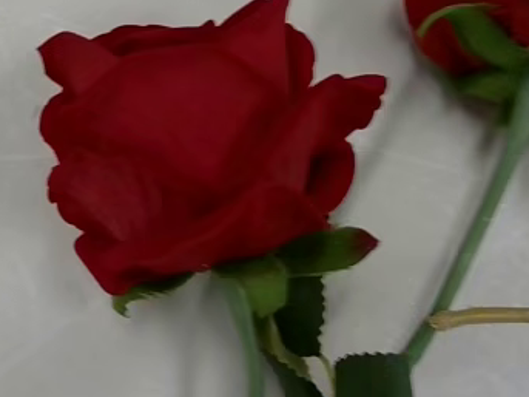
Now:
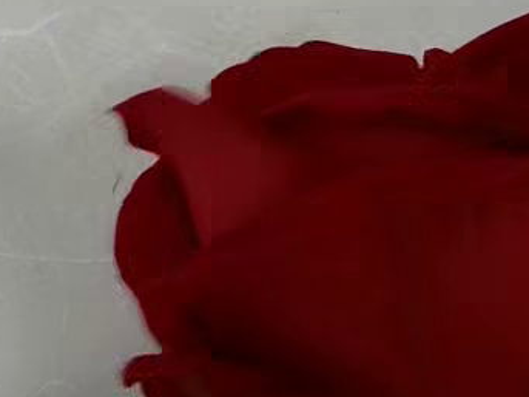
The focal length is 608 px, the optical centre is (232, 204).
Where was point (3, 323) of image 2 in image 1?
out of view
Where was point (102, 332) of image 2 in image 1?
[30, 202]
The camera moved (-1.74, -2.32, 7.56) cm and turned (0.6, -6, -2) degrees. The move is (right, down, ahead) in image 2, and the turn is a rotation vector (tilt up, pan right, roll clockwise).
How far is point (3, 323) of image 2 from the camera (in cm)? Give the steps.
Same point in image 1: out of view, so can't triangulate
Depth by eye ≈ 10.6 cm
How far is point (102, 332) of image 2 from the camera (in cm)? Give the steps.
Same point in image 1: (30, 202)
Lens distortion: small
With the camera's turn undone = (30, 202) rotated by (-0.6, 6, 2) degrees = (99, 203)
Disparity in y = 203 − 332 = -129 px
Pixels from centre = 203 − 204 = -1 px
Depth = (focal length × move down − pixels from centre × move ahead) ÷ disparity = (608 × (-2.32) − (-1) × 7.56) ÷ (-129) = (-1410.56 − (-7.56)) ÷ (-129) = -1403 ÷ (-129) = 10.9 cm
